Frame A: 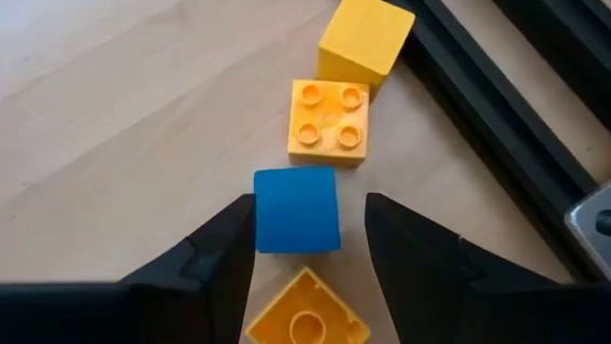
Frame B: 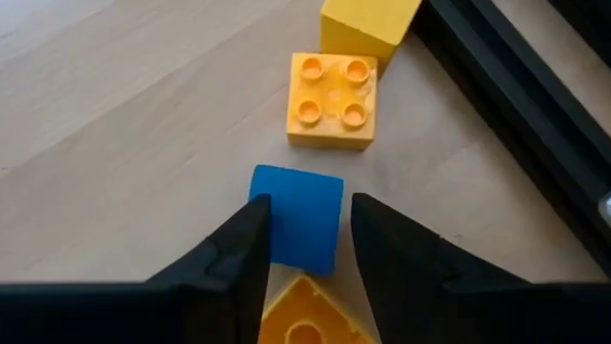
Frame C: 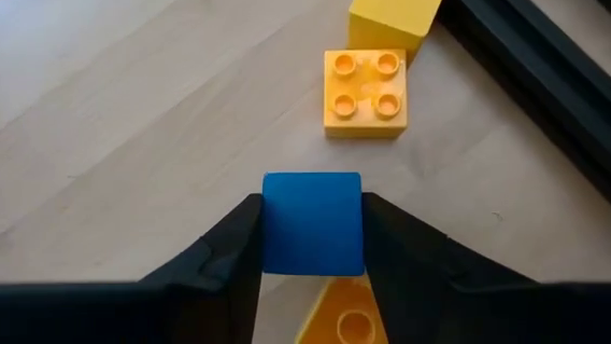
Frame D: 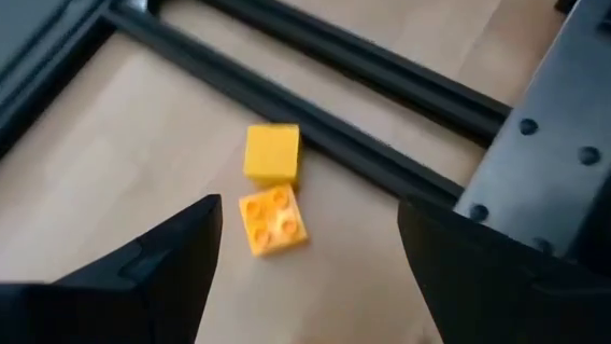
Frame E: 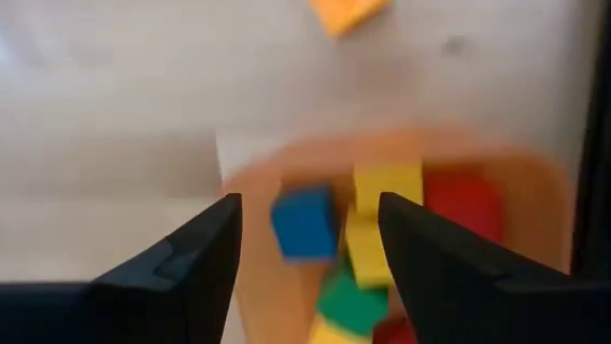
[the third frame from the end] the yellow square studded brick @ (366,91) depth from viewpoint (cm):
13.7
